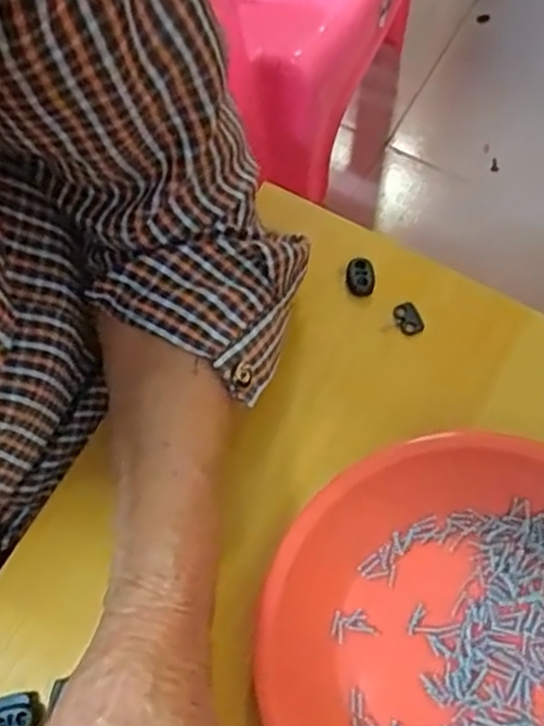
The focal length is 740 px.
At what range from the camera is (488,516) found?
348mm

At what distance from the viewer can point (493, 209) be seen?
1.07 m

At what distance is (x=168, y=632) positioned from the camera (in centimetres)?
25.9

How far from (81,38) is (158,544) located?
172mm

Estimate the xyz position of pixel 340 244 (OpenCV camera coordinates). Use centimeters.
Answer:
(3.9, -6.2, 41.0)

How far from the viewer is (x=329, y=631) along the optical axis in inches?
12.96

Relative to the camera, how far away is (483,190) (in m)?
1.05

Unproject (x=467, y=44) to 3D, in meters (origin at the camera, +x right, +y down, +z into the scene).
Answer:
(0.287, -0.454, 1.115)

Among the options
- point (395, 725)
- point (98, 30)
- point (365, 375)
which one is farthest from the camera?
point (365, 375)

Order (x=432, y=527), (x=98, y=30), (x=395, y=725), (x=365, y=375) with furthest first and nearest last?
(x=365, y=375), (x=432, y=527), (x=395, y=725), (x=98, y=30)

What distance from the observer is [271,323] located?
342 millimetres

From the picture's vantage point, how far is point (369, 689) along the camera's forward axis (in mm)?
319

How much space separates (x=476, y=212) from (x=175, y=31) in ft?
2.85

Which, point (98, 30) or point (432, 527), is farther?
point (432, 527)

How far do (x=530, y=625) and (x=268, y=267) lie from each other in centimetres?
20.2

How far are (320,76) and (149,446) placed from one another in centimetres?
66.0

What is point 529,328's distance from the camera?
0.39 m

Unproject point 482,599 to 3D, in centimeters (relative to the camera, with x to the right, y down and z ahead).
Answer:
(9.9, 11.1, 33.1)

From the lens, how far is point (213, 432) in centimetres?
31.1

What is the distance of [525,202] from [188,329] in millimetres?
875

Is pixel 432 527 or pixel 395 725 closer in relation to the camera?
pixel 395 725

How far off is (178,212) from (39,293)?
0.240 ft

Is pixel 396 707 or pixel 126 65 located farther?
pixel 396 707
